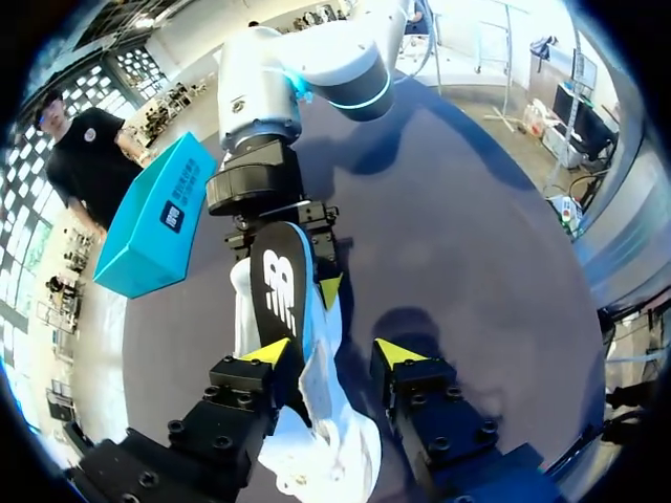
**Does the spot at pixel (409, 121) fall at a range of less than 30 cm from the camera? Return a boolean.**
False

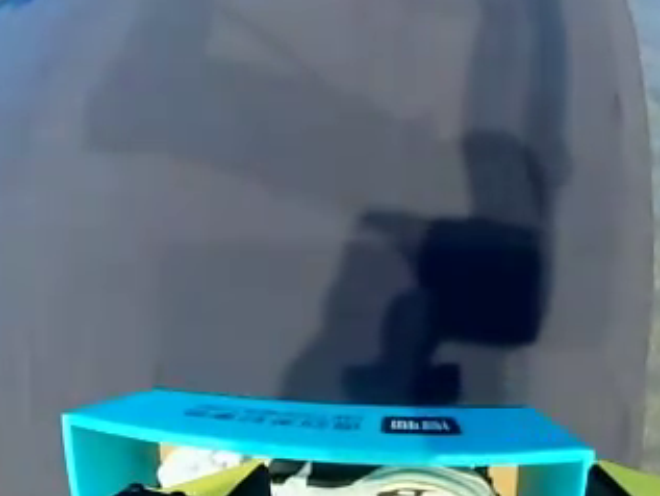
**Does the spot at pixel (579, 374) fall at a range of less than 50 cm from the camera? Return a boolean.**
True

